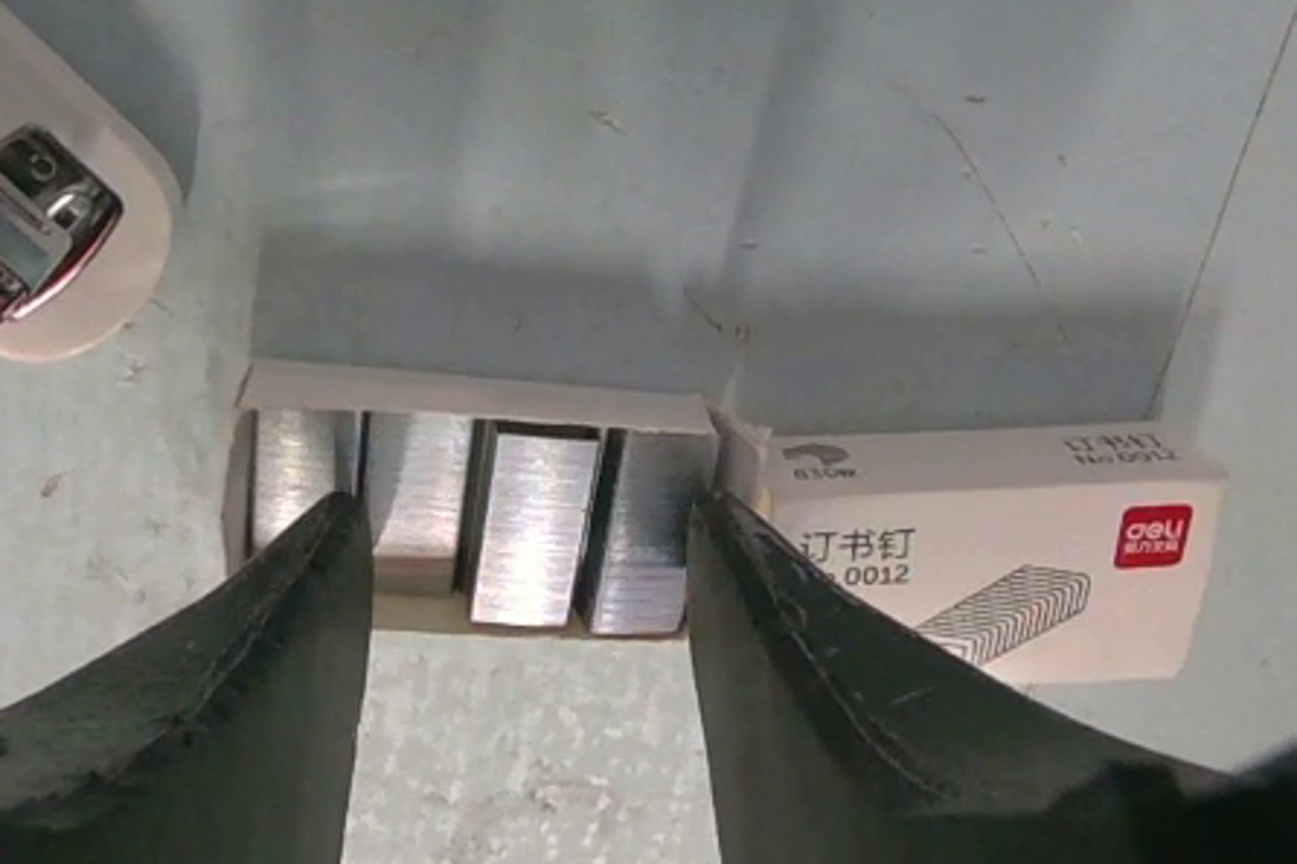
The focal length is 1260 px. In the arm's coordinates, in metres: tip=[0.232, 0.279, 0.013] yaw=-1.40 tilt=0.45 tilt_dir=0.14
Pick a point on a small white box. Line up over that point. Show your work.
Small white box: pixel (1022, 539)
Spot straight below the gripper: (524, 524)
Error right in the picture ≈ 0.058 m
Error up in the picture ≈ 0.000 m
Picture right, in the arm's axes = (cos(yaw), sin(yaw)) = (cos(-1.40), sin(-1.40)) = (0.170, -0.985)
Picture up, in the arm's axes = (-sin(yaw), cos(yaw)) = (0.985, 0.170)
Move = error right * picture right + error up * picture up = 0.058 * (0.170, -0.985) + 0.000 * (0.985, 0.170) = (0.010, -0.057) m
Goal = tip + move = (0.232, 0.279) + (0.010, -0.057) = (0.242, 0.222) m
Length of the move = sqrt(0.010^2 + (-0.057)^2) = 0.058 m
Lined up before moving (within 0.02 m)? 0.058 >= 0.02, so no
